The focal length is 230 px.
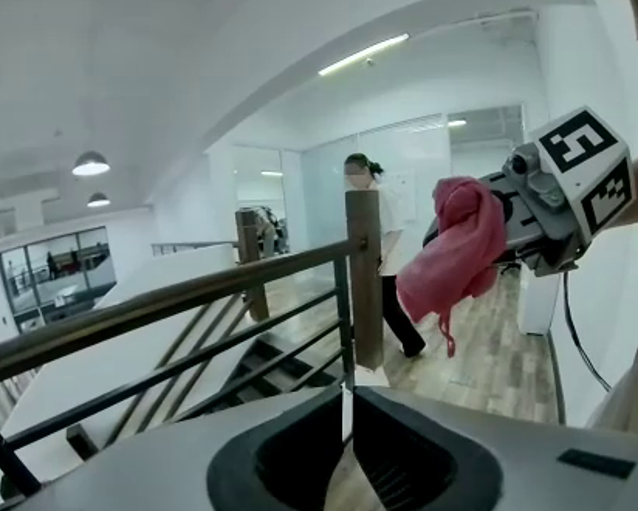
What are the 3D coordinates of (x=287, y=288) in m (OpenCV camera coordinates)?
(-0.594, 0.613, 4.332)

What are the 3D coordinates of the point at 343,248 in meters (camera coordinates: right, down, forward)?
(0.136, -0.041, 1.333)

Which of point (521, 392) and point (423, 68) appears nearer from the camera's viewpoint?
point (521, 392)

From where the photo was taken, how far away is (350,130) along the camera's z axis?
11.605 feet

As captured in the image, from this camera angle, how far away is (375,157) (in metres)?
3.361

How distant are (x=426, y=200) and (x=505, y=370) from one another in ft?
7.649

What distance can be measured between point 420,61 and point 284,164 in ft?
9.104

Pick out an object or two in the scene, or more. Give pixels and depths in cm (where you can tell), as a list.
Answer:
- cloth (452, 259): 16.9 cm
- handrail (147, 305)

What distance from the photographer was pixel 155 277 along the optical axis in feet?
6.567

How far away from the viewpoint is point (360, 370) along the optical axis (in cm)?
149.6

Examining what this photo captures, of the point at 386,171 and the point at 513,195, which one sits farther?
the point at 386,171

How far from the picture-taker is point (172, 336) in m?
2.045

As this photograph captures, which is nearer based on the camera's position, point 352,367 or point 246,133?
point 352,367

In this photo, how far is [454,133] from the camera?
108.72 inches

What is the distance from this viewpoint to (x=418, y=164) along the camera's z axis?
2.933 metres

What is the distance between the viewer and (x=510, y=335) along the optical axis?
5.679 ft

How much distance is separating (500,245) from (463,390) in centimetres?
165.8

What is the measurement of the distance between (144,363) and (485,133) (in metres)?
4.697
